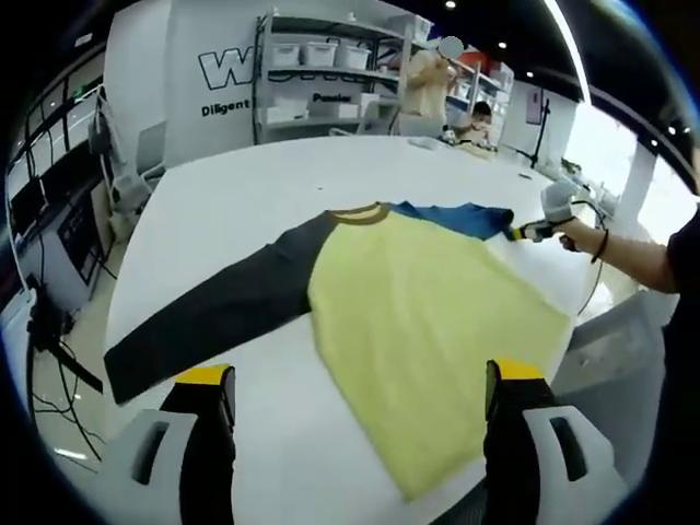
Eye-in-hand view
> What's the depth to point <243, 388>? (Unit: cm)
18.6
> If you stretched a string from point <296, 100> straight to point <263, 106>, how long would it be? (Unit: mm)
503
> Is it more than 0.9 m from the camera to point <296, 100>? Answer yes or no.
yes
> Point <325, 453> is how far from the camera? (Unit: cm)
15.1
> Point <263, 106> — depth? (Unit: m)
1.506
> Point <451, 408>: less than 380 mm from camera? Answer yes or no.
yes
